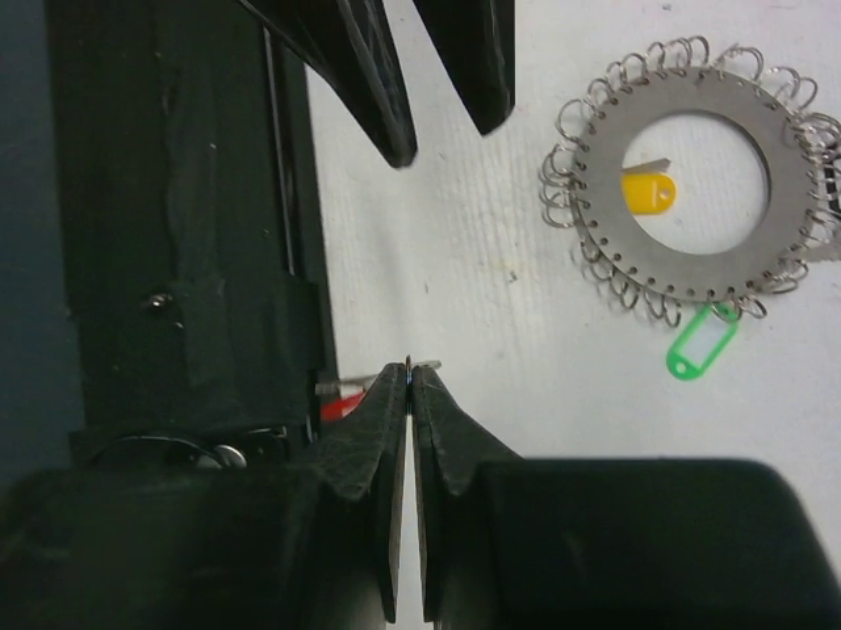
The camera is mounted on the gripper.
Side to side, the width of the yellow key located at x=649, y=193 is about 3.1 cm.
